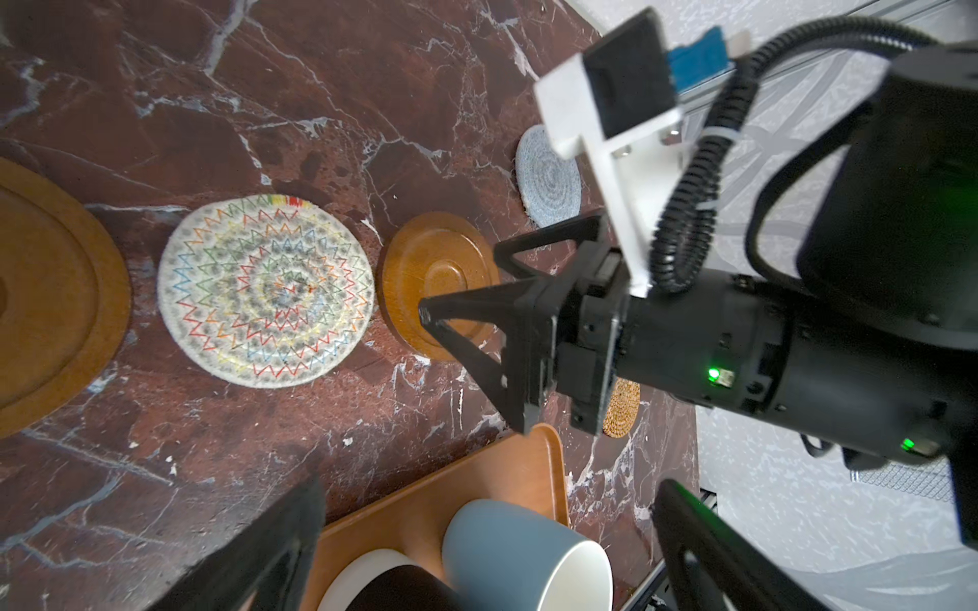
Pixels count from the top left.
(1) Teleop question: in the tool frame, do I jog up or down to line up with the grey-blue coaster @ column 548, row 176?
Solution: up
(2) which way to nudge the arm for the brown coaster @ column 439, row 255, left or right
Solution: left
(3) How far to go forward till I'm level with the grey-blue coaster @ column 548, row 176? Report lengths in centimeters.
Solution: 32.0 centimeters
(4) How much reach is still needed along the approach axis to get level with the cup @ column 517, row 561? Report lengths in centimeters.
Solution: 6.0 centimeters
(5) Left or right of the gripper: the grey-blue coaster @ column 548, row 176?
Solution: right
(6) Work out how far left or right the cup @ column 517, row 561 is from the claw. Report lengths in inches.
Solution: right by 0.8 inches
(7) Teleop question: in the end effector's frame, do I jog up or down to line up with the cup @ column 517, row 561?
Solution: down
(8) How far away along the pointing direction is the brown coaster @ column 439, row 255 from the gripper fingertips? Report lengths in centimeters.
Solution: 19.6 centimeters
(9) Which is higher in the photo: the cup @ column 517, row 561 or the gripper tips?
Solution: the gripper tips
